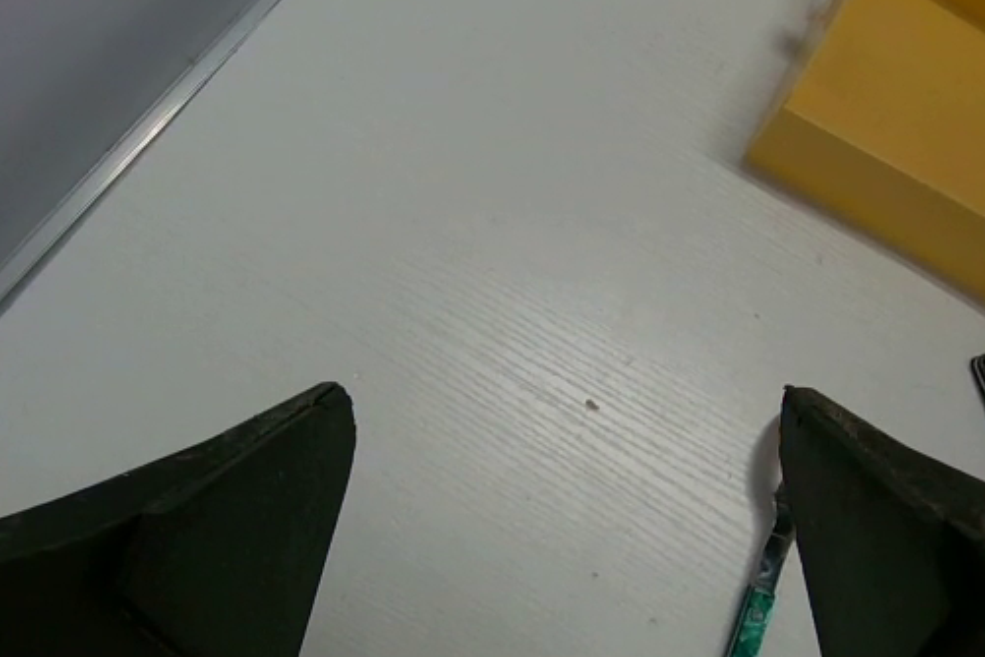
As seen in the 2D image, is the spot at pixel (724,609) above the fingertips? No.
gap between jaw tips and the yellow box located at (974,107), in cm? Roughly 43.0 cm.
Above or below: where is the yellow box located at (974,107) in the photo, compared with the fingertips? Above.
